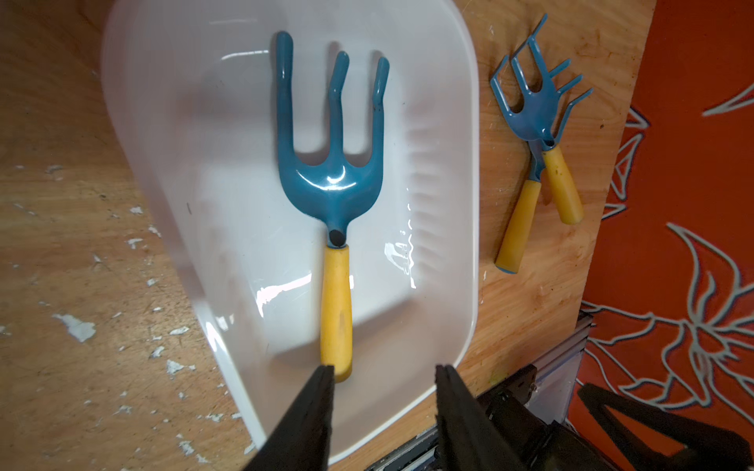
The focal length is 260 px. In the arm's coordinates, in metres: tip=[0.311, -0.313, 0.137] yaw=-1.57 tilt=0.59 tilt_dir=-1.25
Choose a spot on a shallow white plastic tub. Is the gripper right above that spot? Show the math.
Shallow white plastic tub: at (187, 57)
Spot straight below the gripper: (294, 261)
Error right in the picture ~ -0.043 m
Error up in the picture ~ 0.115 m
Picture right, in the arm's axes = (cos(yaw), sin(yaw)) = (cos(-1.57), sin(-1.57)) = (0.001, -1.000)
Picture up, in the arm's axes = (-sin(yaw), cos(yaw)) = (1.000, 0.001)
Move = error right * picture right + error up * picture up = -0.043 * (0.001, -1.000) + 0.115 * (1.000, 0.001) = (0.115, 0.043) m
Goal = tip + move = (0.311, -0.313) + (0.115, 0.043) = (0.426, -0.270) m
Distance to move = sqrt(0.115**2 + 0.043**2) = 0.123 m
Lined up (within 0.02 m)? 0.123 >= 0.02, so no
